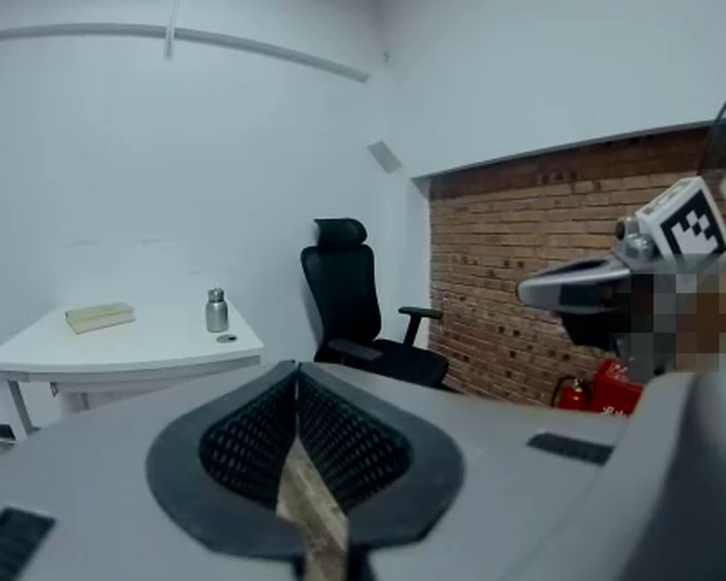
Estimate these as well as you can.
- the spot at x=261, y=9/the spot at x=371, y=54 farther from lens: The spot at x=371, y=54.
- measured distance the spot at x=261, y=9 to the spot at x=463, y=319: 2.30 m.
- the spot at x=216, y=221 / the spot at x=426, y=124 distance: 1.37 m.
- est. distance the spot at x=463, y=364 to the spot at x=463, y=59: 1.84 m.
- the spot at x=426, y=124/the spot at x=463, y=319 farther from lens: The spot at x=463, y=319.
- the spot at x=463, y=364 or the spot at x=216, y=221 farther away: The spot at x=463, y=364.
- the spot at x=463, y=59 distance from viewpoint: 1.13 m.
